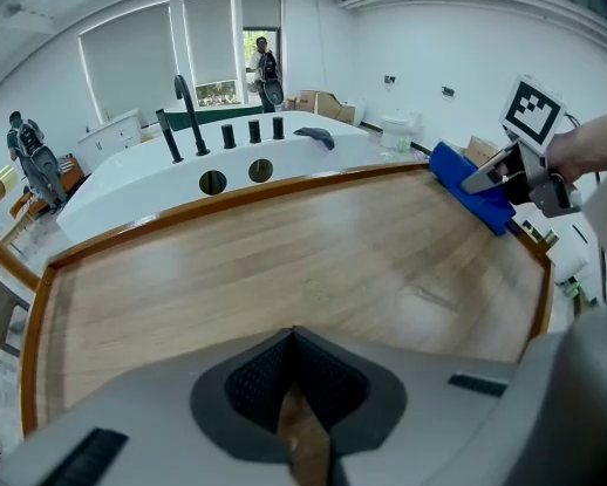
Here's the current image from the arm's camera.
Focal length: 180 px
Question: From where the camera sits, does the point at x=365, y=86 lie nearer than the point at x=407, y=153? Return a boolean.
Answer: False

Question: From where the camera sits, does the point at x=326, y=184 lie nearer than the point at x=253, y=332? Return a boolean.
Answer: False

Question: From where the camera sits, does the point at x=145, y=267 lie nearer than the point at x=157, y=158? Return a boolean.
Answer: True

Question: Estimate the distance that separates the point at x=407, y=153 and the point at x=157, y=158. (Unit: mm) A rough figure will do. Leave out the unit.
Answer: 3004

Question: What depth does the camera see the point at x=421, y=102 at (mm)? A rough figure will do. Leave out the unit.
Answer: 2126

